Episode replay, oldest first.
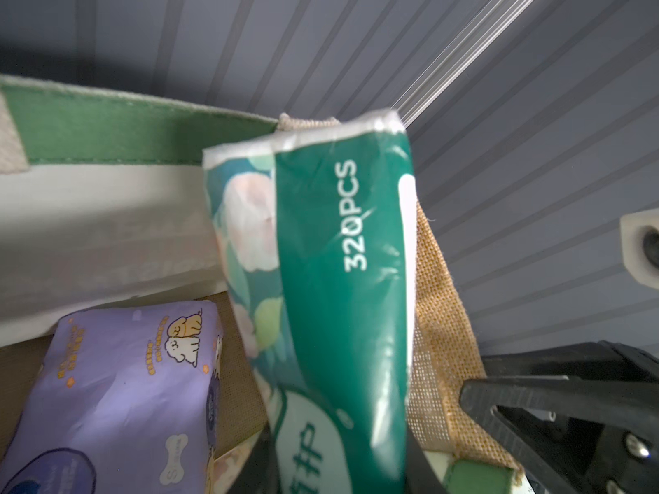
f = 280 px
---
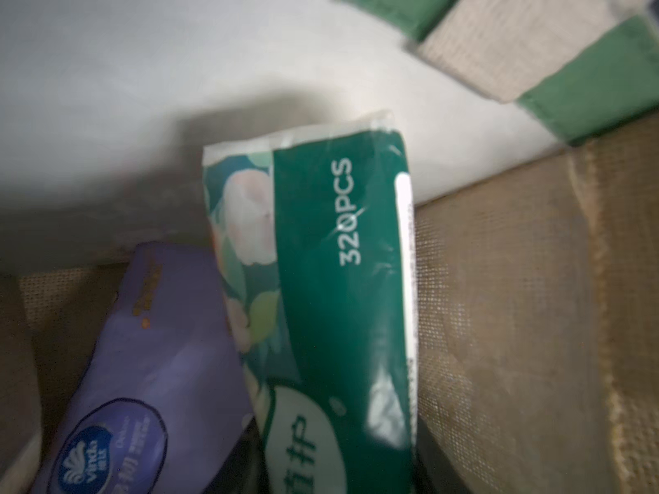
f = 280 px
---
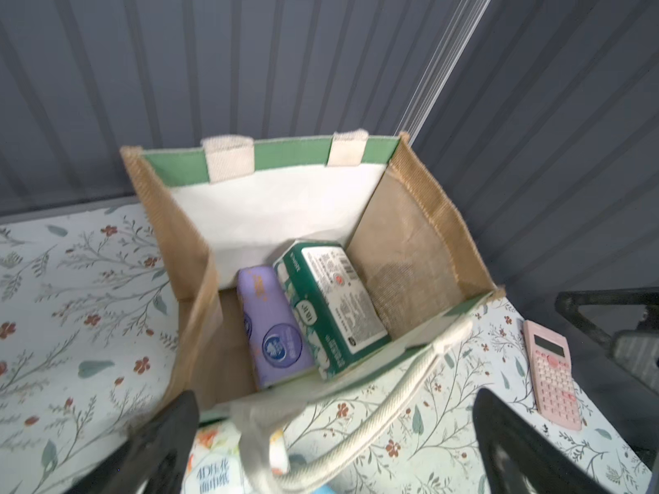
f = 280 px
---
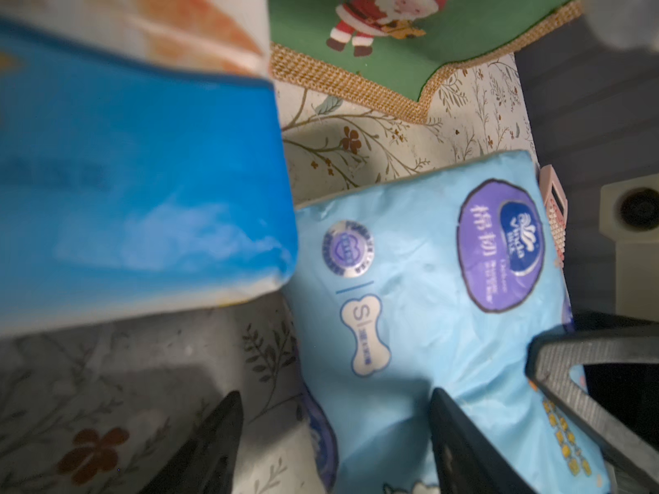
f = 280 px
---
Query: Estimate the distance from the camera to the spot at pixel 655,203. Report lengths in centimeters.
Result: roughly 13.2 cm
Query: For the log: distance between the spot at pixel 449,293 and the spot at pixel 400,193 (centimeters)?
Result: roughly 3.4 cm
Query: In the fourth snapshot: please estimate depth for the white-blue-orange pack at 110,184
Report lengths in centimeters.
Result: roughly 3.5 cm
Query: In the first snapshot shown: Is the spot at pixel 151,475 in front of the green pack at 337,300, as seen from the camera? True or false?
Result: false
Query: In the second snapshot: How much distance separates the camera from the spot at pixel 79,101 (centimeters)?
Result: roughly 6.1 cm
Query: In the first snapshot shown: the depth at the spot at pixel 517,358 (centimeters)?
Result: roughly 14.4 cm
